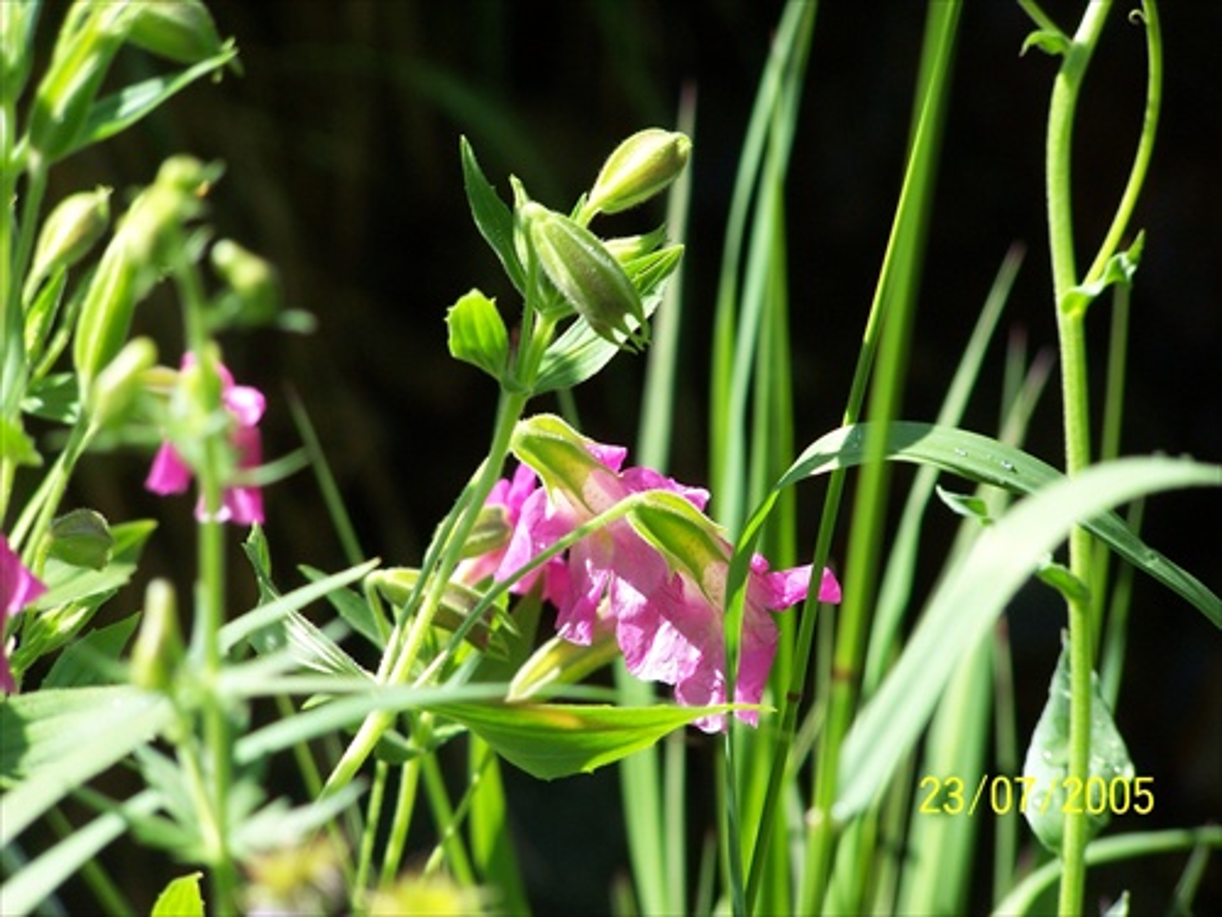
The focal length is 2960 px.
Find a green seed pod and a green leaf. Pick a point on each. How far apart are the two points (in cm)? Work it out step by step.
Green seed pod: pixel (135, 262), depth ~ 25.8 cm
Green leaf: pixel (570, 732), depth ~ 31.0 cm
Difference across the image ~ 5.9 cm
Depth difference = 31.0 - 25.8 = 5.2 cm
Total distance = sqrt(difference across the image**2 + depth difference**2) = sqrt(5.9**2 + 5.2**2) = 7.9 cm
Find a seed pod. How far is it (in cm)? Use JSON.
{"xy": [587, 277], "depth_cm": 30.2}
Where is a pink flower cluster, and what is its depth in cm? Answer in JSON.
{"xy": [646, 585], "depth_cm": 33.1}
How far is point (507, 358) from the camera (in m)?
0.32
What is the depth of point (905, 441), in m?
0.33
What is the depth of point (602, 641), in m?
0.34
